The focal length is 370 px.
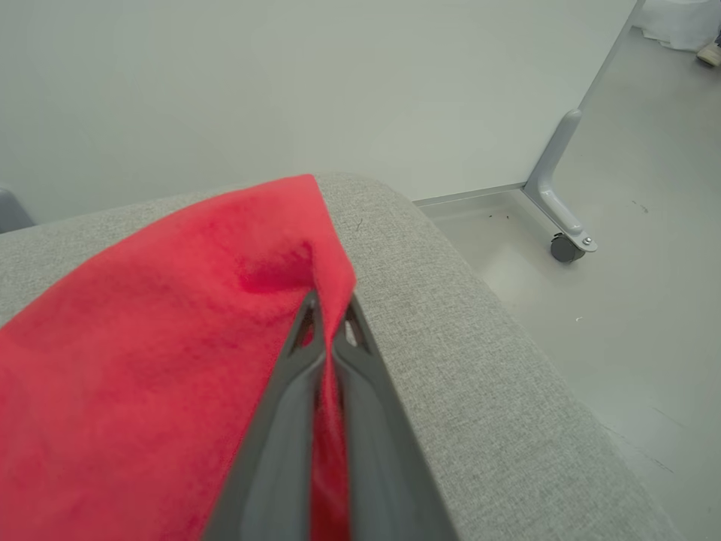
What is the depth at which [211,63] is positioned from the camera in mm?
442

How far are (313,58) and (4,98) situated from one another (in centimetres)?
37.6

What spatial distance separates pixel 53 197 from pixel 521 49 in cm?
73.2

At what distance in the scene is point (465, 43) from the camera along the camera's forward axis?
588mm

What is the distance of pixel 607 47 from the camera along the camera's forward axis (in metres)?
0.646

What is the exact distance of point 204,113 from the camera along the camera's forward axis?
1.577ft

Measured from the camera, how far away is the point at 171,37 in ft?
1.319

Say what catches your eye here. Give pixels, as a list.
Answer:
- wheeled partition leg [560, 240]
- garment [121, 360]

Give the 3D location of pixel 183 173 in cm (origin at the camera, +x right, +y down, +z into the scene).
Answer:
(-26.5, -14.7, 52.8)

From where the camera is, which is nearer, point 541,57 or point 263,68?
point 263,68

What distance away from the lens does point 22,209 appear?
0.449 metres

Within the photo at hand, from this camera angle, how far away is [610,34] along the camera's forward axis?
634mm

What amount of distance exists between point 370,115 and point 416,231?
371 millimetres

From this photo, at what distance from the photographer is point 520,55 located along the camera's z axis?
2.017 feet

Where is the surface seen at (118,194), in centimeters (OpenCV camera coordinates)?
(-35.4, -11.2, 50.1)

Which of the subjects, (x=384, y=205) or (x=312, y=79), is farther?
(x=312, y=79)

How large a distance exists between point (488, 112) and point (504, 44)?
0.391 ft

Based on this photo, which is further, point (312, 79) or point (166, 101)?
point (312, 79)
